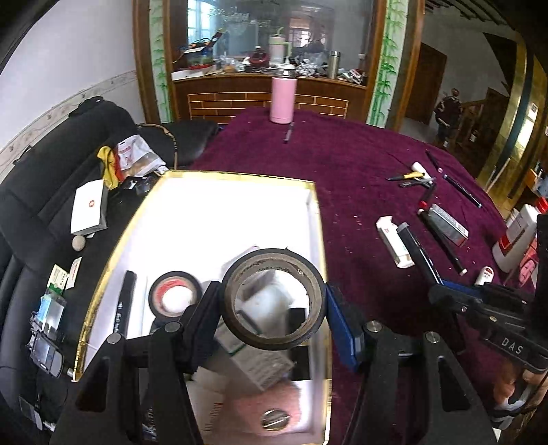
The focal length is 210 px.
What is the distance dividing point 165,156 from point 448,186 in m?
1.203

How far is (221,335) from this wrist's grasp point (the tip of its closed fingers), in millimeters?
72

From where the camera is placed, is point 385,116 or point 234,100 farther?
point 385,116

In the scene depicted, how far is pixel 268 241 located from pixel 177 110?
1.373 m

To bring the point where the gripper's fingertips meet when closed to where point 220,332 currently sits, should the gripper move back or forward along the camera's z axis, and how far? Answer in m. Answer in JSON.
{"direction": "forward", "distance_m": 0.026}

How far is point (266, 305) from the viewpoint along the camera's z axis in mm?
181

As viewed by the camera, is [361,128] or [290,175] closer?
[290,175]

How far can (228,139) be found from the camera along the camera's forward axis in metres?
0.465

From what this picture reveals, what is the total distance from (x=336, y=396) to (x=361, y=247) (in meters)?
0.196

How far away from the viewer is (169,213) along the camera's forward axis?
28.3 cm

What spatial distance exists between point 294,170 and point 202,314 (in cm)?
34.7

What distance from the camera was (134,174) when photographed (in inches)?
34.28

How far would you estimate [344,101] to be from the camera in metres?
1.023

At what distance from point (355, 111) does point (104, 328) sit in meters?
1.415

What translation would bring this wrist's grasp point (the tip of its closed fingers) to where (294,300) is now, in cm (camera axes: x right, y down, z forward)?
(2.0, 3.2, 6.3)

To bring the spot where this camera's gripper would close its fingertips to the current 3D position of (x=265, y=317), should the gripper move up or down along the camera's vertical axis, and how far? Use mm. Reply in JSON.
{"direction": "down", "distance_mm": 42}

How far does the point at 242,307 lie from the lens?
0.177 meters

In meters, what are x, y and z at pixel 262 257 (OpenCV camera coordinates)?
(-0.006, 0.016, 0.118)

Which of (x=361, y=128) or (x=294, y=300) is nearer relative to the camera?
(x=294, y=300)

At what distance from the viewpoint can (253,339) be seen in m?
0.095

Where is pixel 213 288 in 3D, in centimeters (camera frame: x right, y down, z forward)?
(-3.1, 3.1, 10.5)

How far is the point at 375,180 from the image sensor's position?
1.289ft

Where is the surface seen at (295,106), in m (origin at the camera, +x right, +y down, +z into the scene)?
(0.129, -0.710, 1.056)

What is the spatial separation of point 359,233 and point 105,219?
930 millimetres

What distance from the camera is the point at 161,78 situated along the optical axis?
1.045m

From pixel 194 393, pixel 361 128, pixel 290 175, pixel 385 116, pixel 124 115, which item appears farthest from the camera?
pixel 385 116

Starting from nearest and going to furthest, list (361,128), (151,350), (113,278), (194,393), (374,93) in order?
1. (151,350)
2. (194,393)
3. (113,278)
4. (361,128)
5. (374,93)
